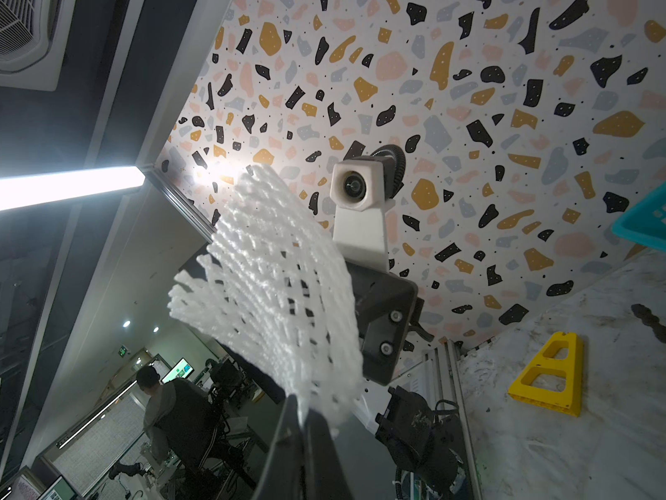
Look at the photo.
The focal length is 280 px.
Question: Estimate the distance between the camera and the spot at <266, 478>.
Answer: I'd say 0.06 metres.

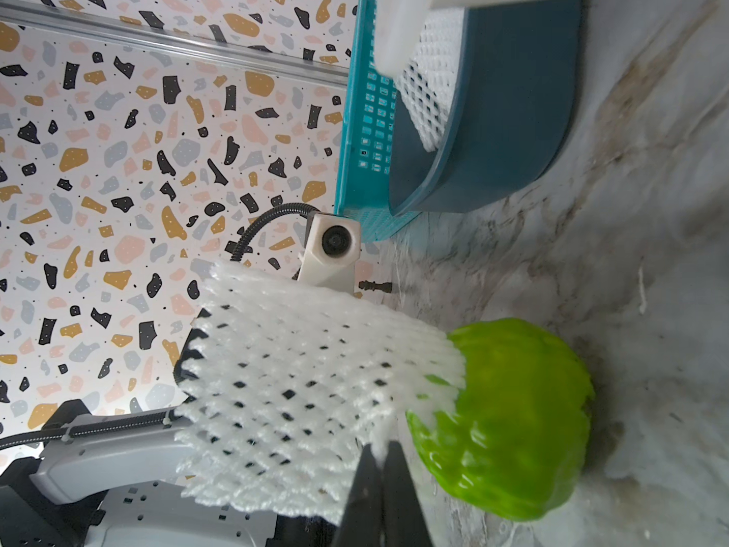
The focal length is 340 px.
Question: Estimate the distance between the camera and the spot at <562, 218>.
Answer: I'd say 0.16 metres.

